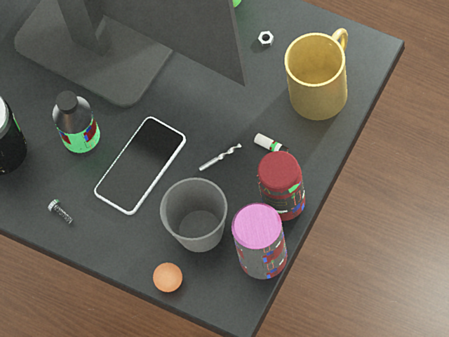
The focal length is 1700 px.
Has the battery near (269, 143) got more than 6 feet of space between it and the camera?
yes
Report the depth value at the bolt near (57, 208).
7.9 feet from the camera.
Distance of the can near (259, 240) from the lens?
Somewhere near 7.3 feet.
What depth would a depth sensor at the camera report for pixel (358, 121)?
Approximately 7.9 feet.
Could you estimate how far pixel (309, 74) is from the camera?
That's 8.0 feet.
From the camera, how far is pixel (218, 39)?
The depth is 7.4 feet.
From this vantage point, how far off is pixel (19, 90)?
Depth: 8.2 feet.
